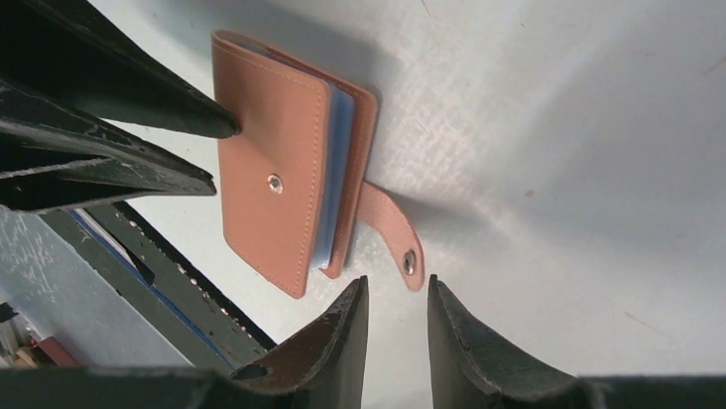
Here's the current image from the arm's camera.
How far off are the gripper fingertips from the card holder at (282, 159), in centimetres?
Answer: 7.8
